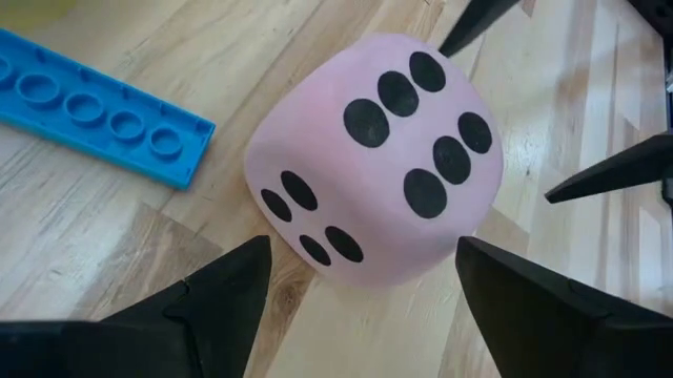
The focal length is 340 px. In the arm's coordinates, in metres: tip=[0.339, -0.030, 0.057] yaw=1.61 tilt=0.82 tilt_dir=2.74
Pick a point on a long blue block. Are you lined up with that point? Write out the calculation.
Long blue block: at (100, 120)
Going straight down, the gripper lands at: (370, 250)
Offset right in the image ~ -0.094 m
Offset up in the image ~ 0.056 m
Image right, in the arm's axes = (cos(yaw), sin(yaw)) = (cos(1.61), sin(1.61)) = (-0.039, 0.999)
Image up, in the arm's axes = (-sin(yaw), cos(yaw)) = (-0.999, -0.039)
Move = offset right * image right + offset up * image up = -0.094 * (-0.039, 0.999) + 0.056 * (-0.999, -0.039) = (-0.052, -0.096) m
New position = tip + move = (0.339, -0.030) + (-0.052, -0.096) = (0.287, -0.126) m
Length of the move = sqrt((-0.052)**2 + (-0.096)**2) = 0.109 m
Lined up (within 0.02 m)? 0.109 >= 0.02, so no
